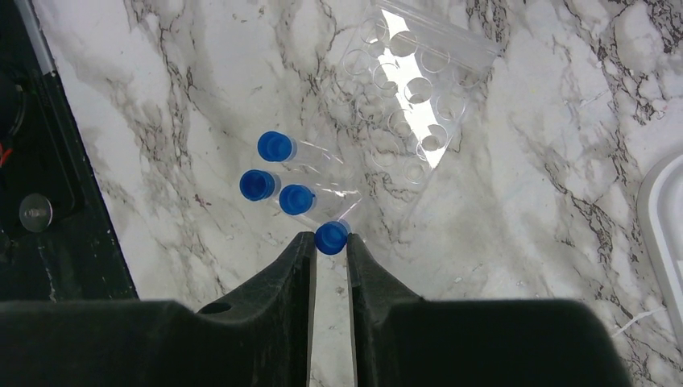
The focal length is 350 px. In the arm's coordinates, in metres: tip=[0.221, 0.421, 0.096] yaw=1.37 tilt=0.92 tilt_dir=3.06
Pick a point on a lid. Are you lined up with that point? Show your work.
Lid: pixel (276, 148)
Going straight down, the gripper lands at: (331, 239)
Error right in the image ≈ -0.021 m
Error up in the image ≈ 0.038 m
Image right, in the arm's axes = (cos(yaw), sin(yaw)) = (cos(1.37), sin(1.37)) = (0.199, 0.980)
Image up, in the arm's axes = (-sin(yaw), cos(yaw)) = (-0.980, 0.199)
Move = error right × image right + error up × image up = -0.021 × (0.199, 0.980) + 0.038 × (-0.980, 0.199) = (-0.041, -0.013) m
Goal = tip + move = (0.221, 0.421) + (-0.041, -0.013) = (0.180, 0.408) m
Distance to move = √((-0.041)² + (-0.013)²) = 0.043 m
Lined up (within 0.02 m)? 0.043 ≥ 0.02, so no
